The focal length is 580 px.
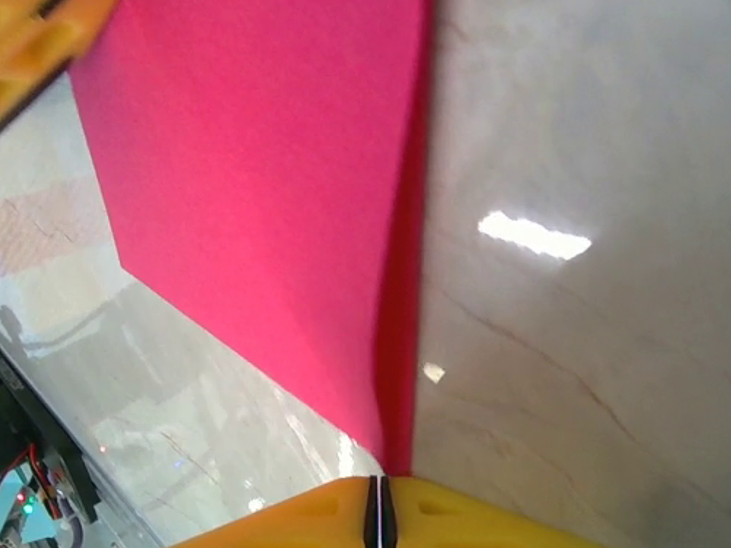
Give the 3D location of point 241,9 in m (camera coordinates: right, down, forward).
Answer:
(-0.015, -0.033, 0.072)

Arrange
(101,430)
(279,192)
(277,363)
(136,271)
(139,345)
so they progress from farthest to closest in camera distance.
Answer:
(101,430) → (139,345) → (136,271) → (277,363) → (279,192)

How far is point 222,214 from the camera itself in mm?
95

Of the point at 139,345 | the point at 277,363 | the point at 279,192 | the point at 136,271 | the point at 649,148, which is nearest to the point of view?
the point at 649,148

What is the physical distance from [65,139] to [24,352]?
24.6 cm

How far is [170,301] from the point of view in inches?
5.16

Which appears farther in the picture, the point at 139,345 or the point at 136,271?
the point at 139,345

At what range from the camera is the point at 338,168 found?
0.069 meters

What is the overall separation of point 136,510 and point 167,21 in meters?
0.259

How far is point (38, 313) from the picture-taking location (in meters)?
0.251

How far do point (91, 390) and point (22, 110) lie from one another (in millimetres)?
168

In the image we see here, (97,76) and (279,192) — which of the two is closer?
(279,192)

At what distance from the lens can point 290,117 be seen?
72 mm

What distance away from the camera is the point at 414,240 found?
0.217ft

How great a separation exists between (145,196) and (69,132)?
3.5 centimetres

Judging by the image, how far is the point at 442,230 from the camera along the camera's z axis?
0.209ft

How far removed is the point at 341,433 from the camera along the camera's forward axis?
9.8 cm

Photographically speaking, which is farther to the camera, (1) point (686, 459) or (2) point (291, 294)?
(2) point (291, 294)

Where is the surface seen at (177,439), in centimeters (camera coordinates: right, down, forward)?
(-5.7, 5.0, 17.4)

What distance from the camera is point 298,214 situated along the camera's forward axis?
7.9 cm

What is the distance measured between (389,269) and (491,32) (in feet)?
0.097

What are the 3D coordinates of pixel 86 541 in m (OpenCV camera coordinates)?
(-0.213, 0.205, 0.433)

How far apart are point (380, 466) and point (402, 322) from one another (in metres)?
0.030
